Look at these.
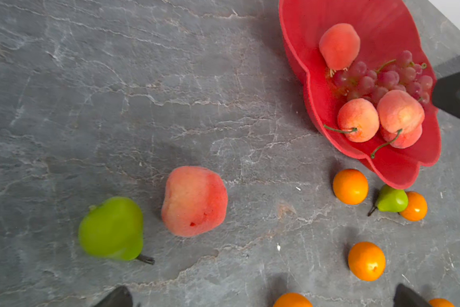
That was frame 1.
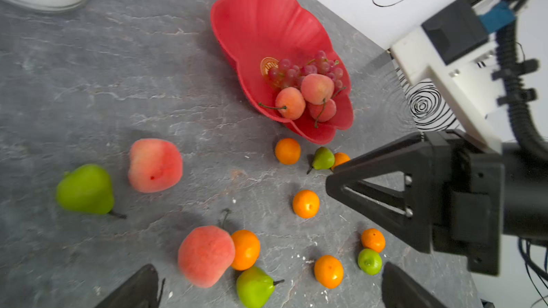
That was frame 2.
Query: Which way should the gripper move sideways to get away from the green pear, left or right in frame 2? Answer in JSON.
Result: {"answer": "right"}
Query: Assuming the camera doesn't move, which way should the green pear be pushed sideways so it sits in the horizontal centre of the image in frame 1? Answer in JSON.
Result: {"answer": "right"}
